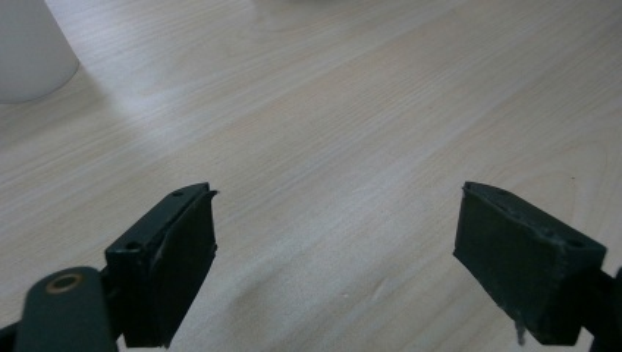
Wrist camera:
Please give distance of the surface at <415, 78> from the white cup located at <30, 52>. Roughly is fine.
Answer:
21 centimetres
i need the depth for the surface at <530, 173>
Roughly is fine.
Answer:
15 centimetres
What's the distance between the surface at <530, 173> and the surface at <423, 121>? Roughly is fine.
Answer:
6 centimetres
At what distance from the camera does the white cup located at <30, 52> appear? Roughly is fine.
Answer:
17 centimetres
